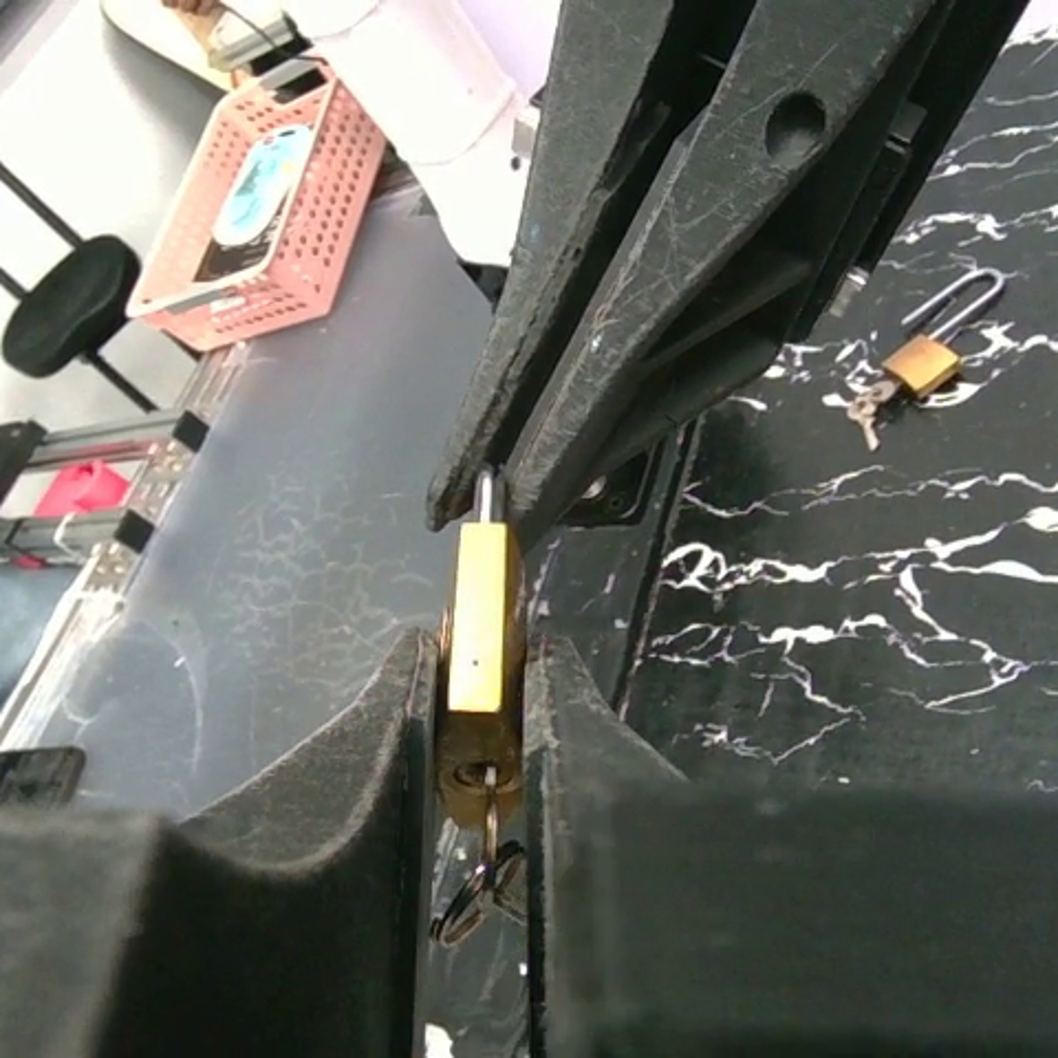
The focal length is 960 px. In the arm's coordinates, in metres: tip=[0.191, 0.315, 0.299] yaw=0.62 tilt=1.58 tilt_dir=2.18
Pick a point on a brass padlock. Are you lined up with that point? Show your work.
Brass padlock: pixel (481, 629)
Where the gripper would land if lowered vertically: (908, 1029)
Error right in the picture ~ 0.010 m (as if seen from straight overhead; perspective puts the point's pixel left of the landing spot)
Error up in the picture ~ -0.011 m (as if seen from straight overhead; perspective puts the point's pixel above the landing spot)
Picture right, in the arm's axes = (cos(yaw), sin(yaw)) = (cos(0.62), sin(0.62)) = (0.814, 0.581)
Picture up, in the arm's axes = (-sin(yaw), cos(yaw)) = (-0.581, 0.814)
Move = error right * picture right + error up * picture up = 0.010 * (0.814, 0.581) + (-0.011) * (-0.581, 0.814) = (0.015, -0.003) m
New position = tip + move = (0.191, 0.315) + (0.015, -0.003) = (0.206, 0.312) m
Length of the move = sqrt(0.015**2 + (-0.003)**2) = 0.015 m
Lined up (within 0.02 m)? 0.015 < 0.02, so yes
